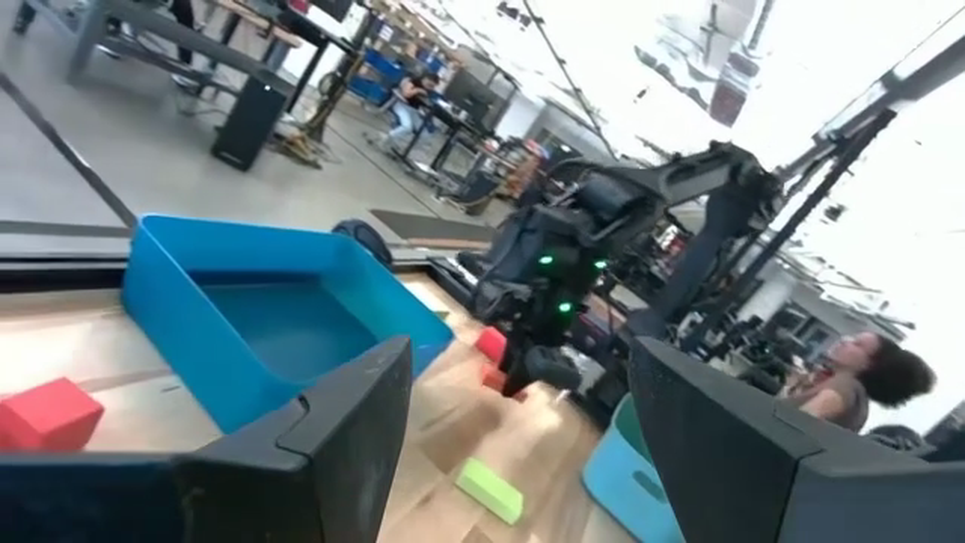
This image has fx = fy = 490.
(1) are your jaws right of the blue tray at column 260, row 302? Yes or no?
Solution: Yes.
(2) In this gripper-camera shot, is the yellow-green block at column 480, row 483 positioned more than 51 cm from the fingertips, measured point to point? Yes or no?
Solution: No.
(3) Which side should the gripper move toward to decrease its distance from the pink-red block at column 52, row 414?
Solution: Left.
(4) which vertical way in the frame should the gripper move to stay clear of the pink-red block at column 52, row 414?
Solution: Up.
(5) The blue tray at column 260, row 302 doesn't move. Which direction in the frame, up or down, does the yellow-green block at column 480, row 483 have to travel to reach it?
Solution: Up.
